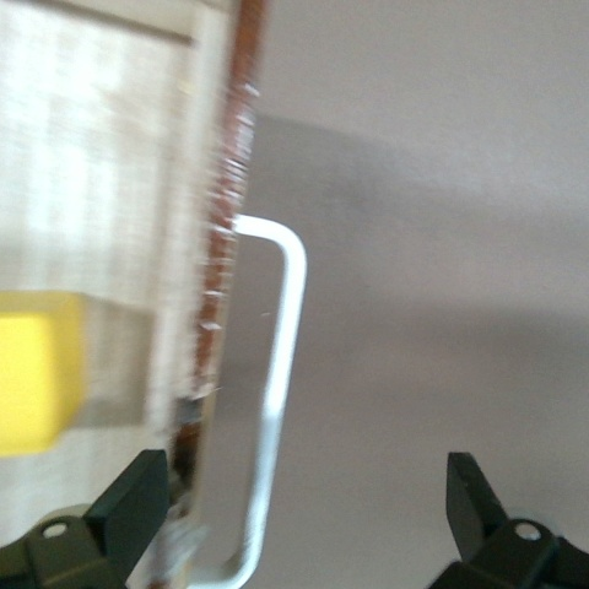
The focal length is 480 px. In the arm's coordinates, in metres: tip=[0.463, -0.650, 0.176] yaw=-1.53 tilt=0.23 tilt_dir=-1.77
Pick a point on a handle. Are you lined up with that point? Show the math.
Handle: at (273, 410)
Going straight down, the gripper lands at: (266, 352)
Gap right in the image ~ 0.002 m
Gap up in the image ~ -0.045 m
Image right, in the arm's axes = (cos(yaw), sin(yaw)) = (cos(-1.53), sin(-1.53)) = (0.041, -0.999)
Image up, in the arm's axes = (-sin(yaw), cos(yaw)) = (0.999, 0.041)
Move = gap right * image right + gap up * image up = 0.002 * (0.041, -0.999) + (-0.045) * (0.999, 0.041) = (-0.045, -0.004) m
Target = tip + move = (0.463, -0.650) + (-0.045, -0.004) = (0.418, -0.654) m
Length of the move = sqrt((-0.045)**2 + (-0.004)**2) = 0.045 m
Lined up (within 0.02 m)? 0.045 >= 0.02, so no
